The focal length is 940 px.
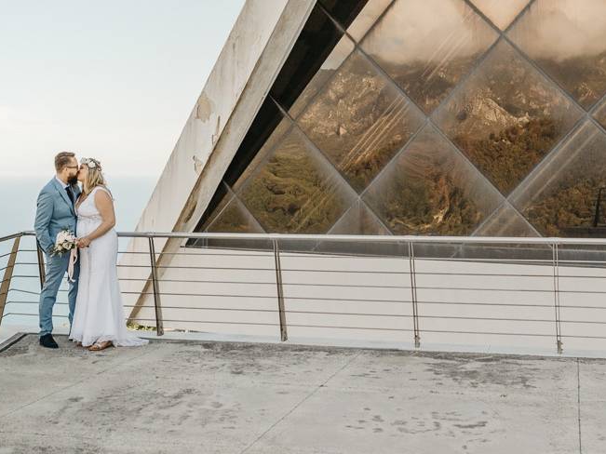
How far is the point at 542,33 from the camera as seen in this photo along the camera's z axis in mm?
11224

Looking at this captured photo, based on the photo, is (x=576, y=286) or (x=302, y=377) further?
(x=576, y=286)

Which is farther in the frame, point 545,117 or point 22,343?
point 545,117

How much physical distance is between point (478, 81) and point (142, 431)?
24.1 feet

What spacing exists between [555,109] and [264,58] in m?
3.64

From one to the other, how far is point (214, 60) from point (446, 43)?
122 inches

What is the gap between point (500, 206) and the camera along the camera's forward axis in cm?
1168

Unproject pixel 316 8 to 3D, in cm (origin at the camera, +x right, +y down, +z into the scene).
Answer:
(18, -274, 1176)

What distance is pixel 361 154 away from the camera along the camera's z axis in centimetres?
1216

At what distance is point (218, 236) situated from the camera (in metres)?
8.18

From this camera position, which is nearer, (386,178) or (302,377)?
(302,377)

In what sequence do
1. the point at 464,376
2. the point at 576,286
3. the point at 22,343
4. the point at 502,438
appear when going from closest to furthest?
1. the point at 502,438
2. the point at 464,376
3. the point at 22,343
4. the point at 576,286

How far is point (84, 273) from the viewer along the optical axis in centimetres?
807

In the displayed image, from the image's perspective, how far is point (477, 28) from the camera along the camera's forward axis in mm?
11459

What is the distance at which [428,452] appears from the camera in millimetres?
5081

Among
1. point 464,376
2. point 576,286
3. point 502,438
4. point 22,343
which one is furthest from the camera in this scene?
point 576,286

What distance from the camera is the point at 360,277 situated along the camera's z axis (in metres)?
12.2

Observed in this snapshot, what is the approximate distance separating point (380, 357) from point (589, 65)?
5.57 m

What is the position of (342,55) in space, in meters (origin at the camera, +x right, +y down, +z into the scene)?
(0.50, -2.19, 11.95)

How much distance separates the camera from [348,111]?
12062mm

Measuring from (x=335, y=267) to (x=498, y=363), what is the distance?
18.2ft

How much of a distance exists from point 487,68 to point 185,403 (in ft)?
22.4

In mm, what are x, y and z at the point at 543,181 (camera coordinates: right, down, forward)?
(2949, -554, 11497)
